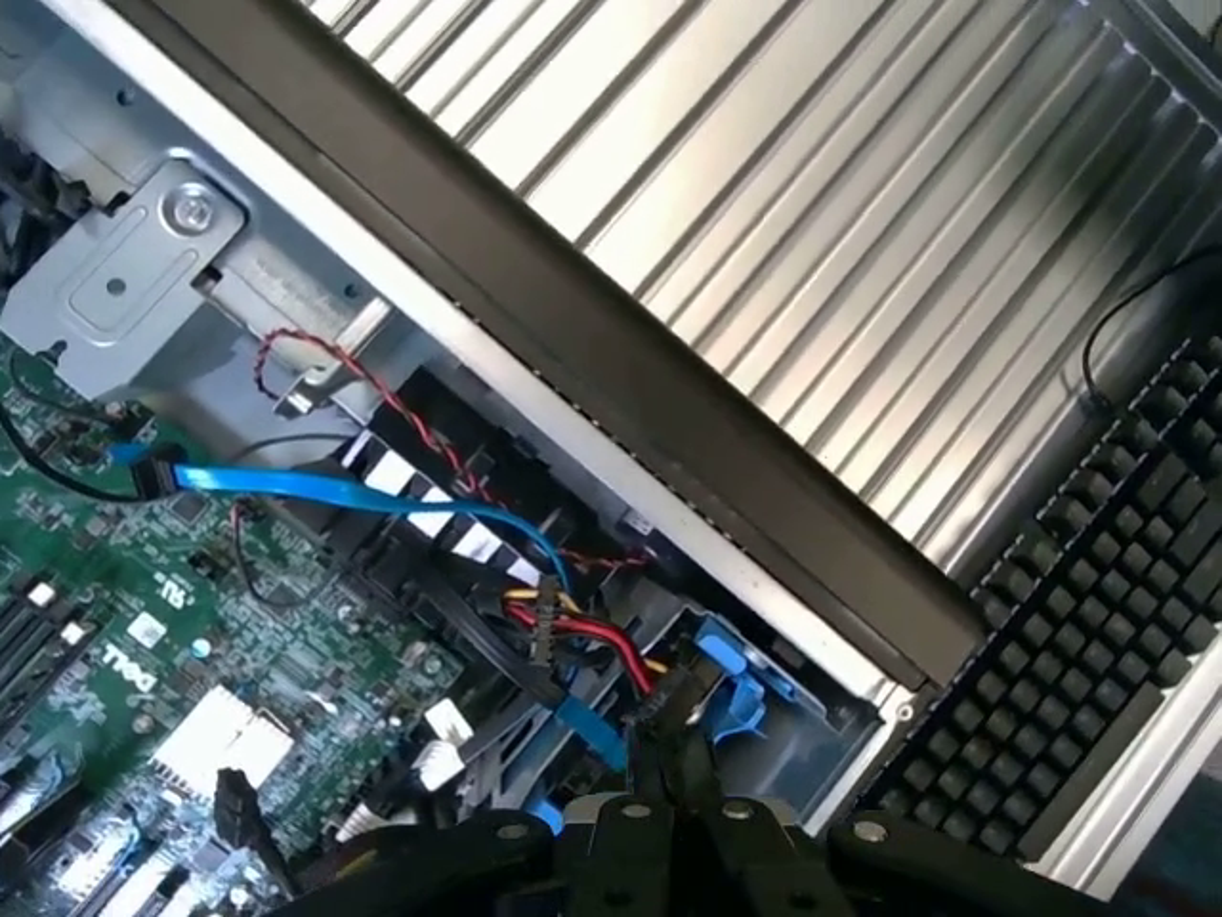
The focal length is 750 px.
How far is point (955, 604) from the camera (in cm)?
23.0
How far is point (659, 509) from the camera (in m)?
0.216
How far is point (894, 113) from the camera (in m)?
0.413
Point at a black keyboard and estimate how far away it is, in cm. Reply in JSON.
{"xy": [1100, 602], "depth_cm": 39.4}
